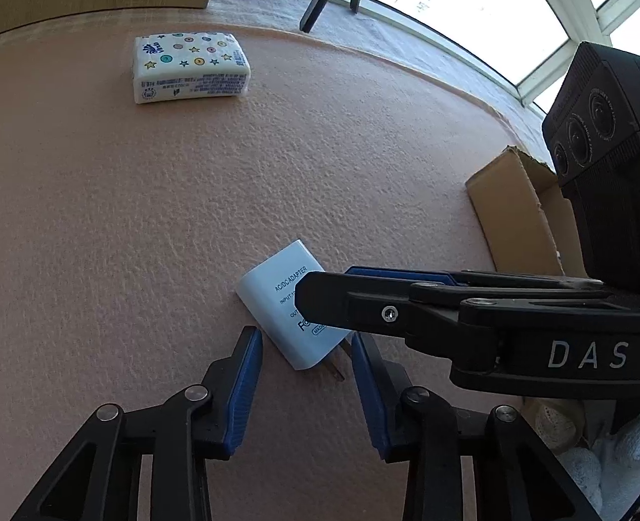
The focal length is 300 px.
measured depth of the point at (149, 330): 11.3 centimetres.
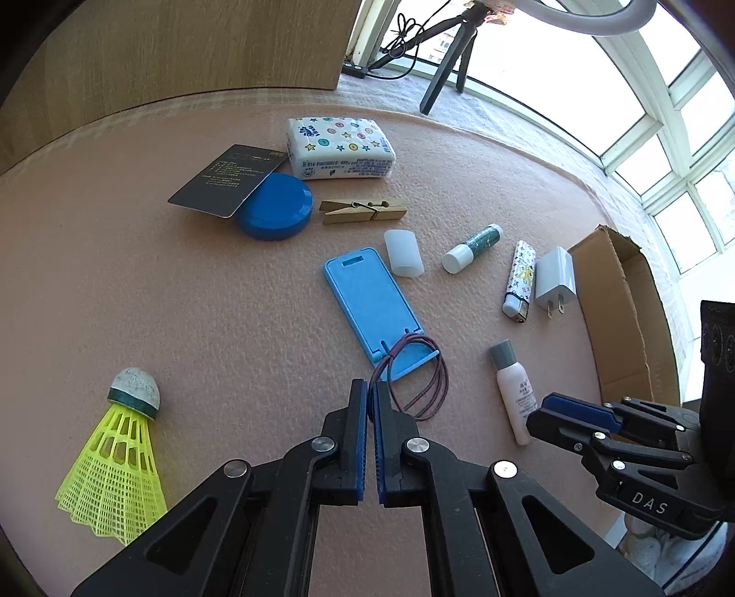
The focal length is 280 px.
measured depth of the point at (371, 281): 16.5 centimetres.
